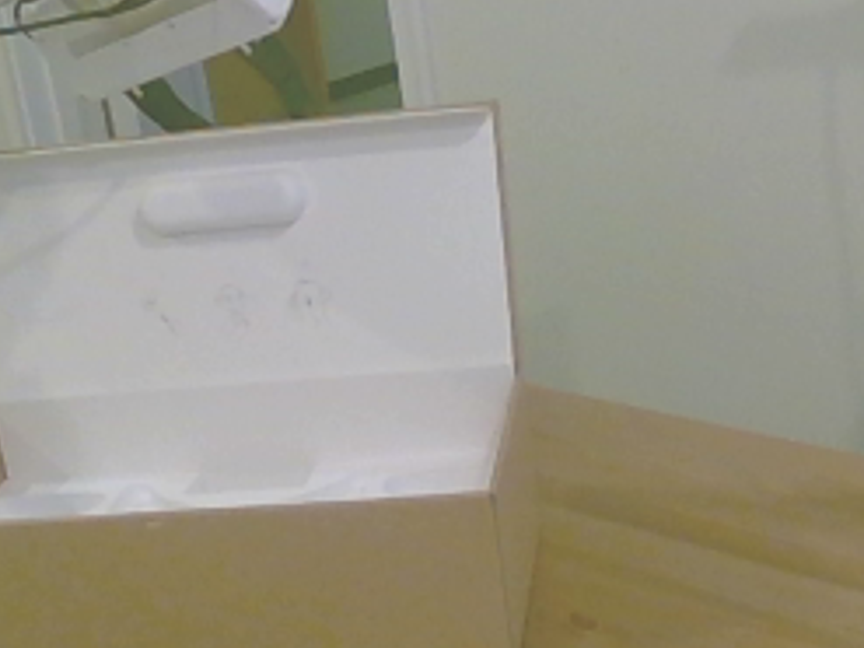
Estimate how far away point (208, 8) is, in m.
0.922
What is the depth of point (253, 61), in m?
0.958
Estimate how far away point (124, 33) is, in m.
0.960
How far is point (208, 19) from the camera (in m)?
0.929
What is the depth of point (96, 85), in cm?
100.1
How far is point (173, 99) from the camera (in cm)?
101.1
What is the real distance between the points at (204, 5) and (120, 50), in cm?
8.9
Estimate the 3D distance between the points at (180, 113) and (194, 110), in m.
0.015
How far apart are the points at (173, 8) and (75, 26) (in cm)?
8.1
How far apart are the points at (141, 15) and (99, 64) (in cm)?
6.5
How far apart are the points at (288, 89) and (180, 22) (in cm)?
8.8
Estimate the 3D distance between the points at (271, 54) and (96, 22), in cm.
12.3
